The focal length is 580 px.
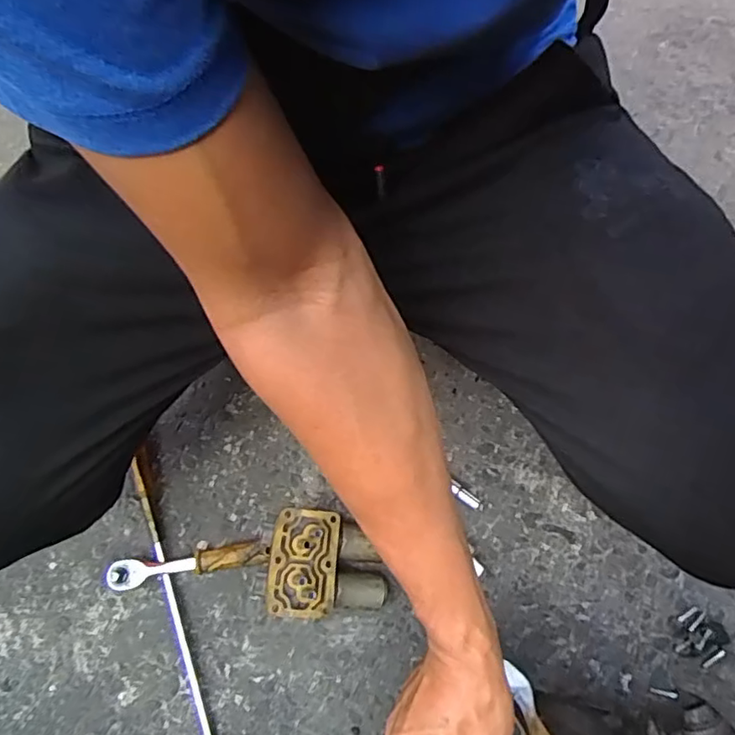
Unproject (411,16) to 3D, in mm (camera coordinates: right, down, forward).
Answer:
(19, -155, 255)

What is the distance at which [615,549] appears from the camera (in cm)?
61.7

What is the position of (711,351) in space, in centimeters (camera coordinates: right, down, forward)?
(21.3, -1.0, 35.9)

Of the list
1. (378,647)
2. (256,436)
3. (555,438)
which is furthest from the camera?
(256,436)

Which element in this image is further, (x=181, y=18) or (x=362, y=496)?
(x=362, y=496)

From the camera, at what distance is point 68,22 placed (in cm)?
17.7

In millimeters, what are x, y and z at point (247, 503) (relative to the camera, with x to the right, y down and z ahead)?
(-134, 153, 650)

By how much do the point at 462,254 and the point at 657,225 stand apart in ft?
0.40

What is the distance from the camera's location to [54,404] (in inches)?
15.07

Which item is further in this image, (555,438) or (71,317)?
(555,438)

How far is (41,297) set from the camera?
1.170 ft

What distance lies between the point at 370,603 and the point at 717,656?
0.35 metres

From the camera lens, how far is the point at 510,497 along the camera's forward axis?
640mm

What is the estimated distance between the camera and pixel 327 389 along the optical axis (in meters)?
0.30

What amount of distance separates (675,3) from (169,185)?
878 millimetres

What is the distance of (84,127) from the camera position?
209 mm

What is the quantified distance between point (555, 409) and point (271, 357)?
201mm

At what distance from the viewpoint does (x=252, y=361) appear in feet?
0.98

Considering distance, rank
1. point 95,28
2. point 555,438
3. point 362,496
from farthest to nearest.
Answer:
point 555,438 > point 362,496 > point 95,28

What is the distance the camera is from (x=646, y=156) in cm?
38.8

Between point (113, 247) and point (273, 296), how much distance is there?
14.0 cm

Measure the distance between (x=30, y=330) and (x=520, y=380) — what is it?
0.32m

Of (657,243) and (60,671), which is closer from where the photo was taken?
(657,243)
